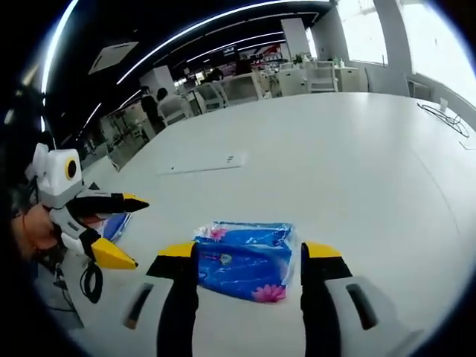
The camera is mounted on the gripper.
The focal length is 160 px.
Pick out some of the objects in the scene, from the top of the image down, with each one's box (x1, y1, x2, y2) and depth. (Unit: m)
green potted plant: [293, 54, 303, 65], 2.447 m
white office chair: [306, 61, 338, 93], 1.996 m
white cabinet: [335, 68, 368, 92], 1.998 m
white cabinet: [277, 68, 307, 97], 2.407 m
white office chair: [216, 72, 264, 106], 1.599 m
white office chair: [193, 83, 227, 112], 2.365 m
white office chair: [158, 95, 192, 126], 2.493 m
blue tissue packet: [195, 222, 295, 303], 0.164 m

